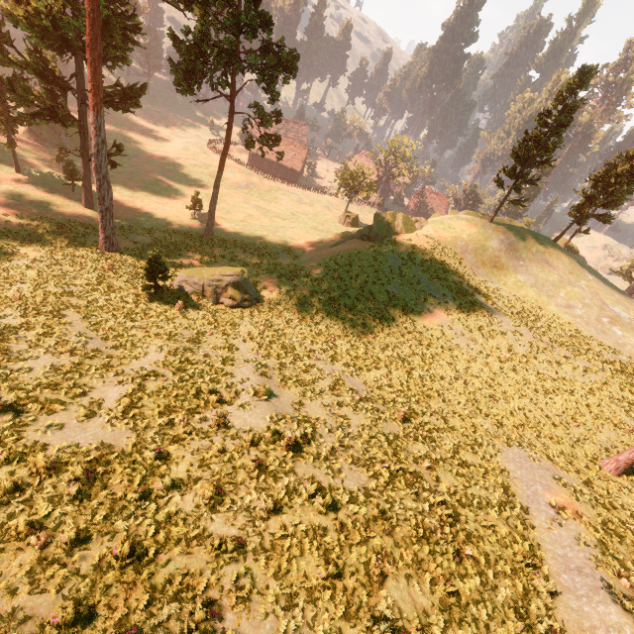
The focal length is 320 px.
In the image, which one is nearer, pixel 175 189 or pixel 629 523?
pixel 629 523

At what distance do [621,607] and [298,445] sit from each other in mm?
10185

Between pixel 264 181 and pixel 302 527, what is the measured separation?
65414 mm

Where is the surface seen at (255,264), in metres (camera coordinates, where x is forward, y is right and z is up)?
(32.69, -6.38, 5.46)

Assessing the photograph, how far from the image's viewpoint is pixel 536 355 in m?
23.0

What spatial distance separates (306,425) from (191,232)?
30852 mm

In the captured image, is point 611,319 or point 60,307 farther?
point 611,319

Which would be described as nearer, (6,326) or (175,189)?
(6,326)

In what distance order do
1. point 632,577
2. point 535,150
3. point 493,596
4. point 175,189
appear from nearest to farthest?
point 493,596 → point 632,577 → point 535,150 → point 175,189

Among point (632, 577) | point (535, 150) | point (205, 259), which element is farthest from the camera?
point (535, 150)

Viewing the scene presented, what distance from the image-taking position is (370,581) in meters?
7.71

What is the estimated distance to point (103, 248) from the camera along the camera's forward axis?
2731cm

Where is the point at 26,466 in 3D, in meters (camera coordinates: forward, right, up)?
(8.49, -7.79, -3.99)

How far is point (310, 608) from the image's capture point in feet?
22.7

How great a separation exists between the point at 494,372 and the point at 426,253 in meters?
15.2

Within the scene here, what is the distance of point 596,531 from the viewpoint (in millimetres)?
11664

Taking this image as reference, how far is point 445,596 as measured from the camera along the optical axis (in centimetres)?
798

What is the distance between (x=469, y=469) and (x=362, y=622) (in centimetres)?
888

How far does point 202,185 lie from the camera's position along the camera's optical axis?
53094 mm

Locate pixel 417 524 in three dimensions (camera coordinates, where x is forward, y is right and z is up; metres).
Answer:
(9.71, 3.08, -6.36)

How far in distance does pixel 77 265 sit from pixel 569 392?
3503 centimetres

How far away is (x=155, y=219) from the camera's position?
124ft

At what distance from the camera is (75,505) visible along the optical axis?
25.7 feet
